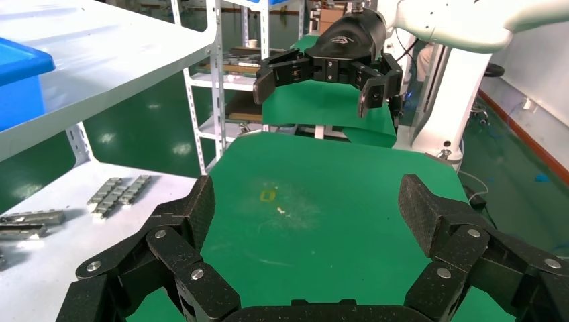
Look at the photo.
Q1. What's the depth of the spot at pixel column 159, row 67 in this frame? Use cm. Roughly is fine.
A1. 44 centimetres

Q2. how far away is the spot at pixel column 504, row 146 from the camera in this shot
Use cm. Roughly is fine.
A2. 301 centimetres

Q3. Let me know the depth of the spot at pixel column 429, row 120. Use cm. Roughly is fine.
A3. 186 centimetres

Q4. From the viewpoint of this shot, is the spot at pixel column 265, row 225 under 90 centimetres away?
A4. yes

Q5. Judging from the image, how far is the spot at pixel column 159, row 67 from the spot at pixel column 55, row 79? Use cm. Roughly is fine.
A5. 13 centimetres

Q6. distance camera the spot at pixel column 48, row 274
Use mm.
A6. 560 millimetres

